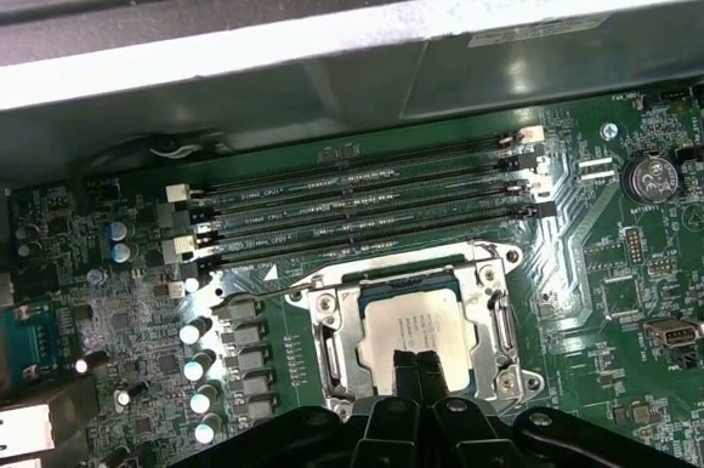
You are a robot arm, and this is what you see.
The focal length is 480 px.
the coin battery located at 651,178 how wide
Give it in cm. 2.4 cm
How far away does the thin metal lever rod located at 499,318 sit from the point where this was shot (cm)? 20.1 cm
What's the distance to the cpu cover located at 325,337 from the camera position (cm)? 20.2 cm
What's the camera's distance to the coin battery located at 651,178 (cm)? 20.6 cm
